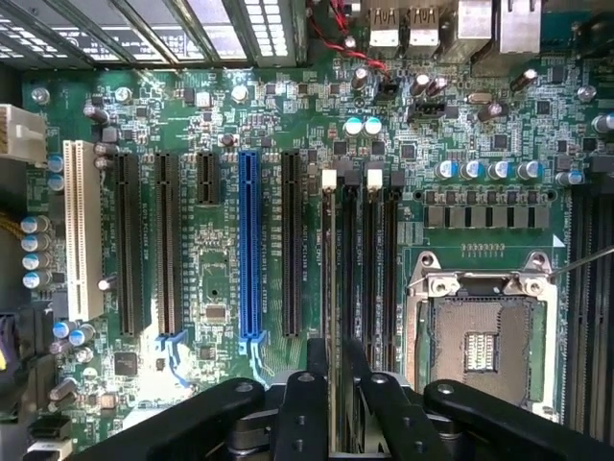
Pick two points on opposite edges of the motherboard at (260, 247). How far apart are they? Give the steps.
True span ~ 26.2 cm
Edge pixels: (48, 260), (569, 229)
Span in pixels = sqrt((569 - 48)**2 + (260 - 229)**2) = 522 px
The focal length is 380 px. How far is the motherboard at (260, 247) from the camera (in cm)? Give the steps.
Depth = focal length * true span / span in pixels = 380 * 26.2 / 522 = 19.1 cm
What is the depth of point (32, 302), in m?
0.187
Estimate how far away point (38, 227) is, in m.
0.183
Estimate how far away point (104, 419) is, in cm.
19.5
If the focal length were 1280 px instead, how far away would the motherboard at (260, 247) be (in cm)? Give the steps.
Depth = focal length * true span / span in pixels = 1280 * 26.2 / 522 = 64.2 cm
